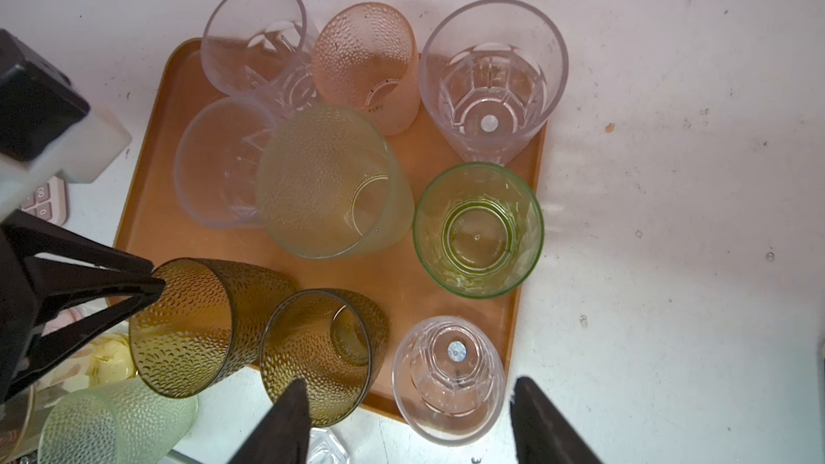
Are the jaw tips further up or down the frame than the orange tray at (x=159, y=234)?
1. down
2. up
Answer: 1. down
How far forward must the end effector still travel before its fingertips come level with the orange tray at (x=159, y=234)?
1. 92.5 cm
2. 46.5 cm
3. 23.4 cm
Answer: 3. 23.4 cm
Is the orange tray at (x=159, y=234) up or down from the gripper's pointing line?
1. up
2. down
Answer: 2. down
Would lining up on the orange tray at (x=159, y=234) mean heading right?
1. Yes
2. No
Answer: 2. No
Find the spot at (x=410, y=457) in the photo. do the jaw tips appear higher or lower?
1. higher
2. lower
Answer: 1. higher
